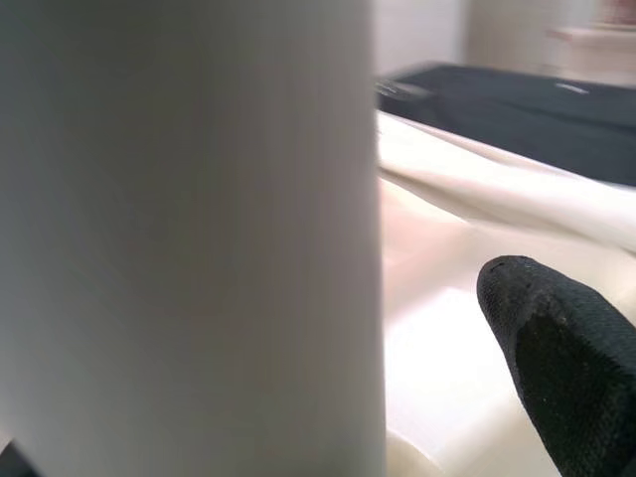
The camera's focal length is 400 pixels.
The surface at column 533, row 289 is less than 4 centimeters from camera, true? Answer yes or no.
no
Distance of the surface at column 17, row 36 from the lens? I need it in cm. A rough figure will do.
About 6 centimeters.
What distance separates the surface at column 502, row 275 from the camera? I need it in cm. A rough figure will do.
That's 9 centimeters.
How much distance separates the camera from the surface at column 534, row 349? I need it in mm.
Somewhere near 72 millimeters.
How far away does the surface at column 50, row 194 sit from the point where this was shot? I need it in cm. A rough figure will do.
Close to 6 centimeters.
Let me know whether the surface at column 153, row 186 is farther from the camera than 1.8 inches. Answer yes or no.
yes
